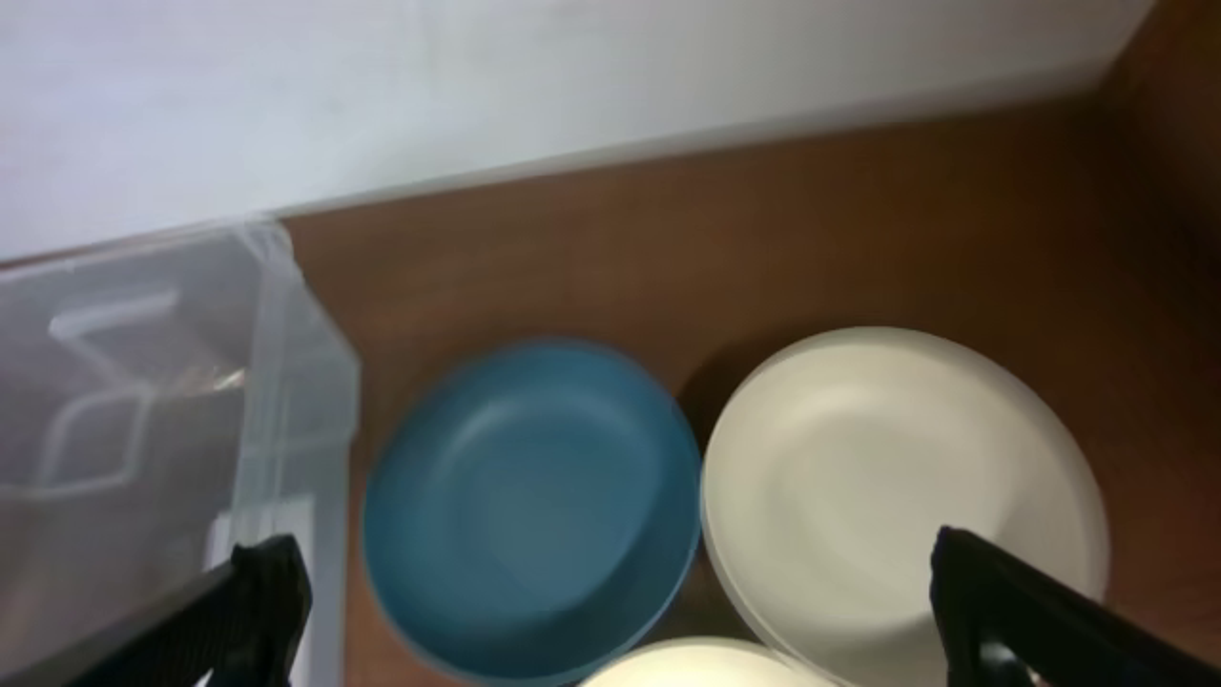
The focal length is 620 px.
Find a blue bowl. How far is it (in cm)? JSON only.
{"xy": [531, 523], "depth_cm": 40.2}
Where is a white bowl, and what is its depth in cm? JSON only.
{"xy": [888, 439], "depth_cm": 39.9}
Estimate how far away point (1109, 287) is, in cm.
43.2
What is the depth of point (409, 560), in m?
0.378
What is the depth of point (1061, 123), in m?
0.511
